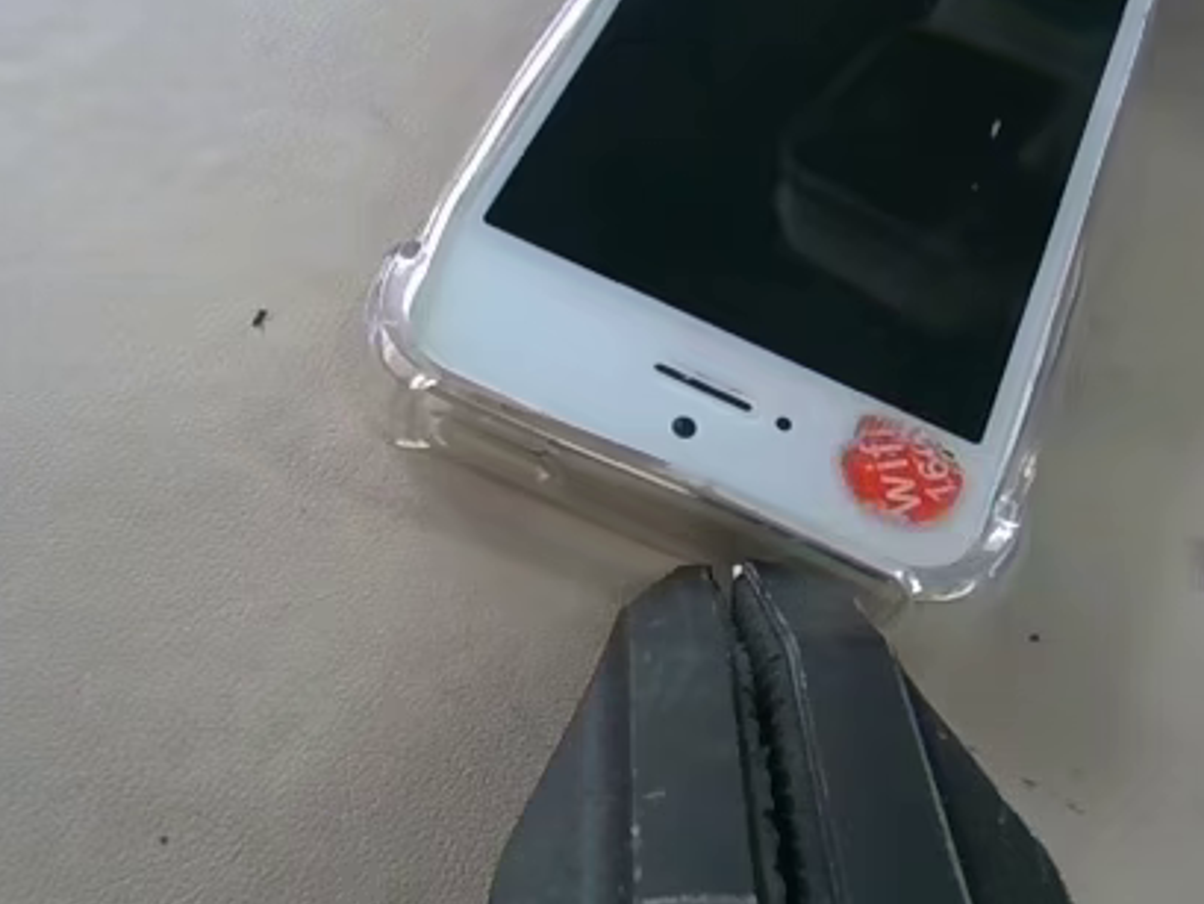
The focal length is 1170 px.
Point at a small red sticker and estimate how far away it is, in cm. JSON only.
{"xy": [902, 472], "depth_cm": 10.4}
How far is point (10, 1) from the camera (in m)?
0.12
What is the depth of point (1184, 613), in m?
0.11
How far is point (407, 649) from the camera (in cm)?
9.8
